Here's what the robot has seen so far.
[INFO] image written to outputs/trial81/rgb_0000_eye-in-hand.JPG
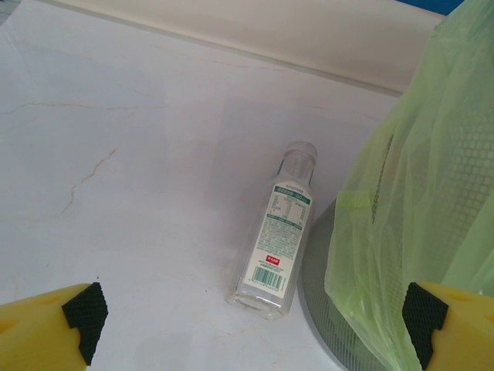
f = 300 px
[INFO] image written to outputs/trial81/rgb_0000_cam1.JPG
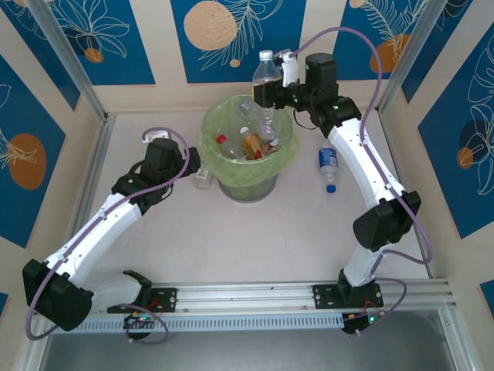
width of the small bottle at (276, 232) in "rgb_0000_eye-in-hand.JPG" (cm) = 5.0
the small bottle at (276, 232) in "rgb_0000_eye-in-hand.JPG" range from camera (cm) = 28.9
